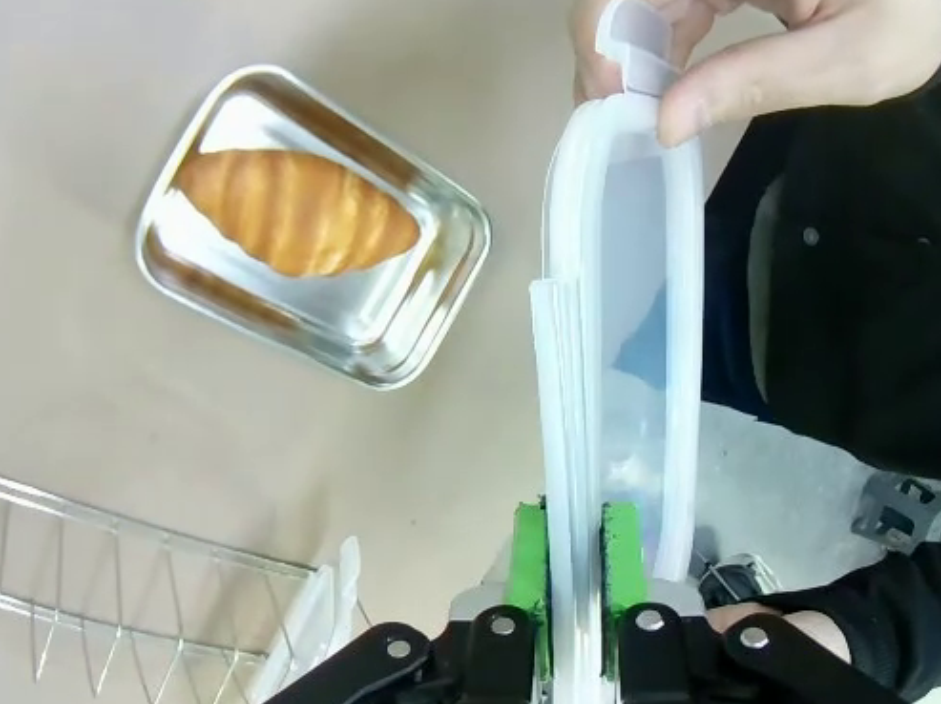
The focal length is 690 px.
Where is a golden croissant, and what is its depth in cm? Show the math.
Pixel: (292, 208)
Edge pixels: (263, 261), (326, 159)
Size in pixels = sqrt((326 - 263)^2 + (261 - 159)^2) = 120 px
True size: about 6.6 cm
Depth = focal length * true size / size in pixels = 690 * 6.6 / 120 = 38.0 cm
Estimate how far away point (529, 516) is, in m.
0.140
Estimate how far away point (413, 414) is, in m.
0.483
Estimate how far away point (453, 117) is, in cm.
43.2
